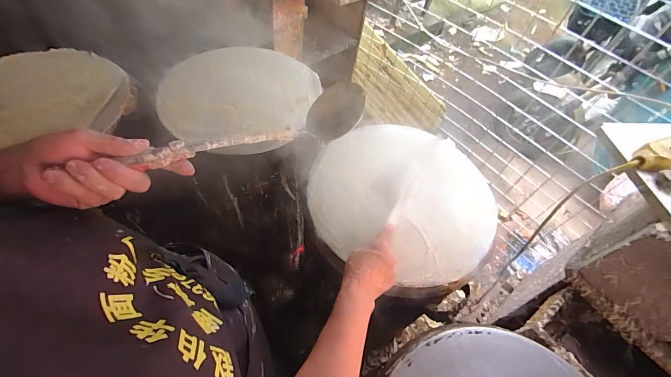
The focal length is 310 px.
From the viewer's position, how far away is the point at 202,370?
267mm

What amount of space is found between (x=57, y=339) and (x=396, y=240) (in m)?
0.460

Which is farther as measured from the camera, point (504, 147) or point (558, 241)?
point (558, 241)

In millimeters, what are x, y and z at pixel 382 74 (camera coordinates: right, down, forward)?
(218, -530, 1456)

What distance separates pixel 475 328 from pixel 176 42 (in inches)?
47.74

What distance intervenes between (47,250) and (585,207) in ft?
4.344

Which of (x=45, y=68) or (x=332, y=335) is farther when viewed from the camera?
(x=45, y=68)

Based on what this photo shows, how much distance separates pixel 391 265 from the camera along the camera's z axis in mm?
475

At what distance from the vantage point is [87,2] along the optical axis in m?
0.981

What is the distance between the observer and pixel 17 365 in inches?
7.08

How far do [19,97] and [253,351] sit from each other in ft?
2.502

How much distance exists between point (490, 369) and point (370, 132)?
49.8 cm

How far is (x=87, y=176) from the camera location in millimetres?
294

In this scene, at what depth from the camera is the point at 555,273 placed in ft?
3.078

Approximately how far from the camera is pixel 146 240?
0.365m

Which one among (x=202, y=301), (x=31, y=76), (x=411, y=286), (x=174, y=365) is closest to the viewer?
(x=174, y=365)

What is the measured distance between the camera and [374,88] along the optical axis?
153.8cm

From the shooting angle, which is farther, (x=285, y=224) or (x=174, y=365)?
(x=285, y=224)

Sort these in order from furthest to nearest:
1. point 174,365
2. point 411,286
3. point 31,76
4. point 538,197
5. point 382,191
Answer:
point 538,197 > point 31,76 > point 382,191 > point 411,286 > point 174,365

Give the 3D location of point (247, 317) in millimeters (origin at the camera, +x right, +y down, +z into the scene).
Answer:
(-129, 189, 462)

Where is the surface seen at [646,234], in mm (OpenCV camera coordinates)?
(544, 81, 550)

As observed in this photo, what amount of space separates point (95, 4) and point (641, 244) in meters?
1.527

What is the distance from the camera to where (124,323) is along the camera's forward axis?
0.871 feet
